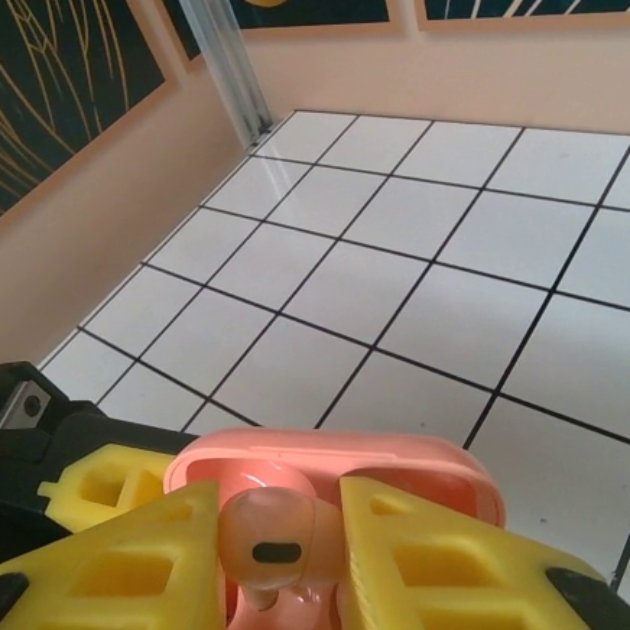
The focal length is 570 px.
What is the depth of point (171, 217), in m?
0.692
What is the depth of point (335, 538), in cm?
8.2
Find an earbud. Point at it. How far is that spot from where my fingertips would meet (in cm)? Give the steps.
Where the fingertips would meet: pixel (281, 514), depth ≈ 9.3 cm
Earbud: pixel (283, 536), depth ≈ 8.1 cm
Forward = object depth - fingertip depth = 8.1 - 9.3 = -1.2 cm
Right of the fingertips ≈ 0.0 cm
Down from the fingertips ≈ -0.1 cm
Straight-line distance = √(forward² + right² + down²) = √((-1.2)² + 0.0² + (-0.1)²) = 1.2 cm
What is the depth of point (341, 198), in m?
0.596
